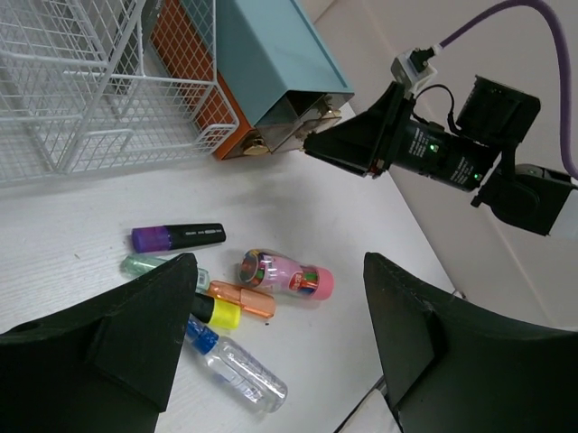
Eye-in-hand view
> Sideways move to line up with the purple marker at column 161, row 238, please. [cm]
The horizontal offset in the image from the tool tip to the purple marker at column 161, row 238 is 12.3 cm to the left.
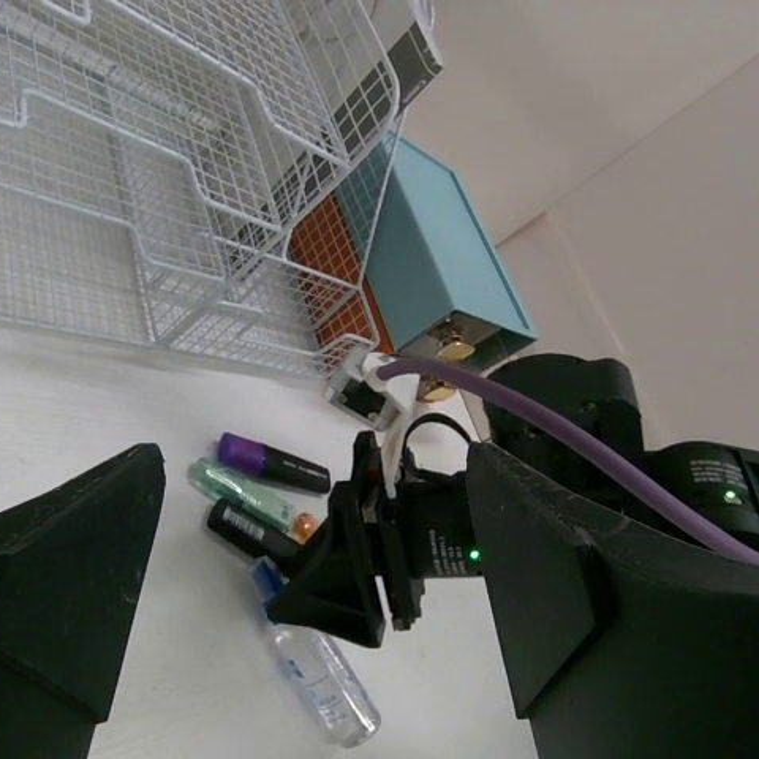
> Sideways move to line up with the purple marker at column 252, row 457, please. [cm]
The horizontal offset in the image from the tool tip to the purple marker at column 252, row 457 is 5.4 cm to the left.
